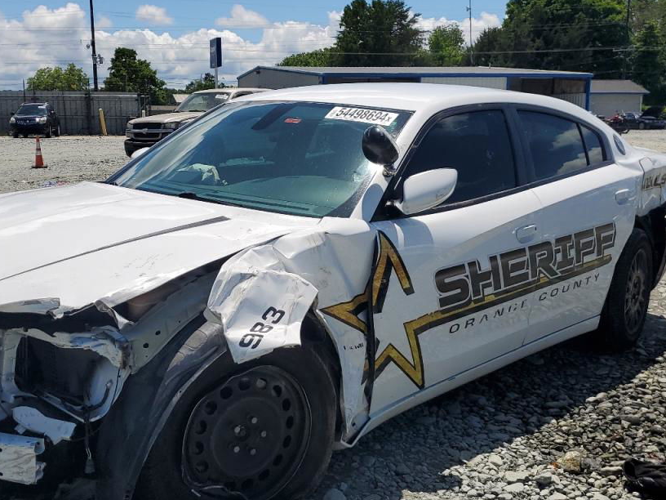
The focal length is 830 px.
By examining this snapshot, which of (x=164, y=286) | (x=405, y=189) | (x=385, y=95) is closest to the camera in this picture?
(x=164, y=286)

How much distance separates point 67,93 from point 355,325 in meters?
45.9

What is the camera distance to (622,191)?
201 inches

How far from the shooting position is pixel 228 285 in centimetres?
290

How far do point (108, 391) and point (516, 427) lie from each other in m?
2.30

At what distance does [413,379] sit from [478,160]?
1233mm

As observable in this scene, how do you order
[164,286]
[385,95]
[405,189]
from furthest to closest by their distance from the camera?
[385,95] → [405,189] → [164,286]

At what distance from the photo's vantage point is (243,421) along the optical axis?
3.06 m

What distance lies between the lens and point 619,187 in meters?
5.10

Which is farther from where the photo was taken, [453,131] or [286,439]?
[453,131]

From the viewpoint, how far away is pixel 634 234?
5.28m

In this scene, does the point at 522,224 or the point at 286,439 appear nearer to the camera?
the point at 286,439

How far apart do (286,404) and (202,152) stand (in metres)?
1.70

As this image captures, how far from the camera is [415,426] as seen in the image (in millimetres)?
4187

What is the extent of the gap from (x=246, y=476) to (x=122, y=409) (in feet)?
1.92

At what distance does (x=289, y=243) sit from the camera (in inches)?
125

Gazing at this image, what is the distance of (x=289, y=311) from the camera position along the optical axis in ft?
9.56

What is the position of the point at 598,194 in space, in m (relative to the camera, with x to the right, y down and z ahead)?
(1.51, -0.31, 4.88)

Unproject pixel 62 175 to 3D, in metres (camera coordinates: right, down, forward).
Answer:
(-5.46, -1.51, 16.61)

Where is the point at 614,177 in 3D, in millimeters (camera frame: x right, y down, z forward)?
(1665, -425, 5104)

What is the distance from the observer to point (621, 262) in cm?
515

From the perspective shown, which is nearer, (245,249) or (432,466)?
(245,249)

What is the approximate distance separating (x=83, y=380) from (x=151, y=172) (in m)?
1.74
